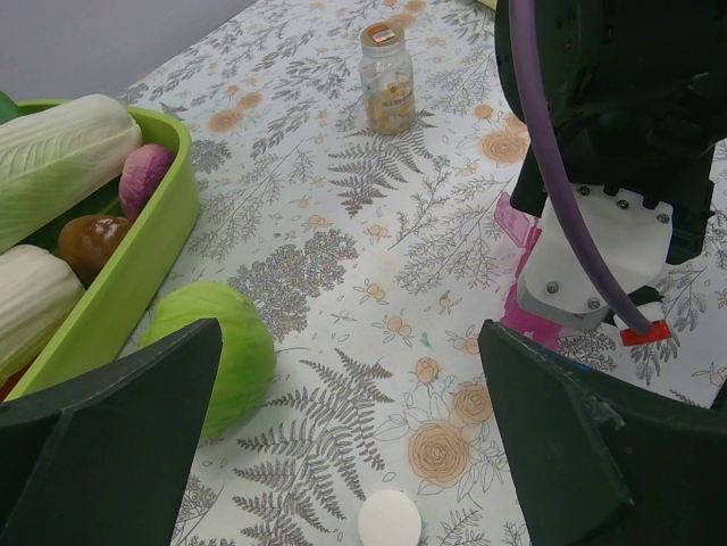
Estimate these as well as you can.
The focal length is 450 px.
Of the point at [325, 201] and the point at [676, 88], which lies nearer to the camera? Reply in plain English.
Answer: Looks like the point at [676, 88].
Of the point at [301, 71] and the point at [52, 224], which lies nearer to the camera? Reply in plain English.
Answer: Looks like the point at [52, 224].
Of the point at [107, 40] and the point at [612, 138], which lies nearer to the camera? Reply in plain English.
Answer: Looks like the point at [612, 138].
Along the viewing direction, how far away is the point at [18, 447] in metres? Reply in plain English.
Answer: The point at [18, 447] sits about 0.06 meters away.
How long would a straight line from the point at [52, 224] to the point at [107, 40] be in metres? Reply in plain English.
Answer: Close to 0.34 meters.
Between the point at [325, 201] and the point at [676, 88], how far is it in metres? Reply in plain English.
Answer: Looks like 0.31 meters.
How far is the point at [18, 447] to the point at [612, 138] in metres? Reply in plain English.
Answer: About 0.25 meters.
